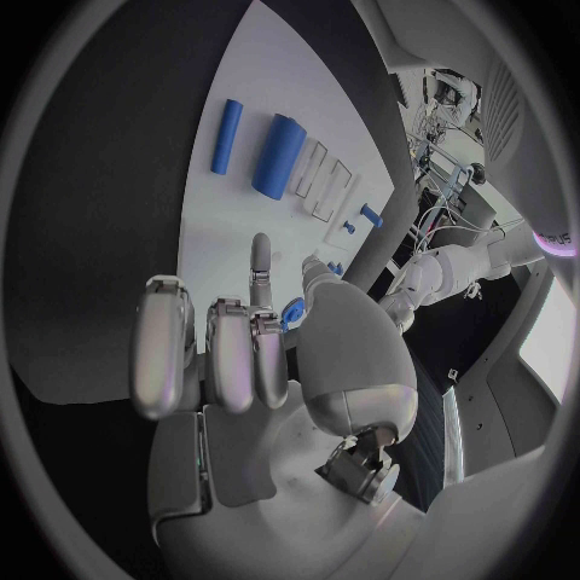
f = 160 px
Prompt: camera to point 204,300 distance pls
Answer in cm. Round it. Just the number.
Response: 20

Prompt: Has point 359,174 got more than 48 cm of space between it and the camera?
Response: No

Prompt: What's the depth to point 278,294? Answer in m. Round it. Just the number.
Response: 0.30

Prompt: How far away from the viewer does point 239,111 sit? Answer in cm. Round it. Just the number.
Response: 9

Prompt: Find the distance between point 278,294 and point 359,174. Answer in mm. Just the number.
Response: 221

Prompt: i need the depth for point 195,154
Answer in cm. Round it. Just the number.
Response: 11

